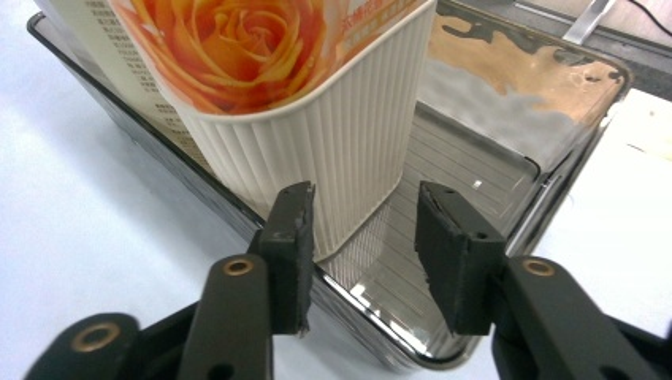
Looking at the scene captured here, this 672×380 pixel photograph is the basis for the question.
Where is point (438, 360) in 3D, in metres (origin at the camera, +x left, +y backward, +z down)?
(-0.028, -0.092, 0.046)

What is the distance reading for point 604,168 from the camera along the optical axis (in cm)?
20.9

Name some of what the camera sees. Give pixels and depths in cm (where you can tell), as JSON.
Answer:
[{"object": "clear tray", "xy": [507, 119]}, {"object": "cream rose-printed bottle", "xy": [317, 119], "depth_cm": 9.9}]

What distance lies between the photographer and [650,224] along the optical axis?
0.622 feet

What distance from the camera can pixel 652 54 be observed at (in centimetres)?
115.3

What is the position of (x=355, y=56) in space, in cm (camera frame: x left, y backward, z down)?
(-0.6, -9.6, -3.7)

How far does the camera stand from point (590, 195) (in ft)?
0.656

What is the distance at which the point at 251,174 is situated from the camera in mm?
101

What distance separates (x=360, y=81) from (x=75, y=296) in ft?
0.627

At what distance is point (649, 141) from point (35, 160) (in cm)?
42.4

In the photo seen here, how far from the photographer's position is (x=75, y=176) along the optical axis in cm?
22.6

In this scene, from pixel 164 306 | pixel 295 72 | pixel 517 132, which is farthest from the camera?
pixel 517 132

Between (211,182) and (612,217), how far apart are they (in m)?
0.213

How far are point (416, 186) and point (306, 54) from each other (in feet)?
0.473

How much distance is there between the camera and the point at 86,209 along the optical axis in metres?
0.213

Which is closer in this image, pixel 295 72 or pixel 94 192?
pixel 295 72

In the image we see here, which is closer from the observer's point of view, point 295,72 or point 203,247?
point 295,72

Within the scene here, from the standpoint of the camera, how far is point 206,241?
0.197 meters
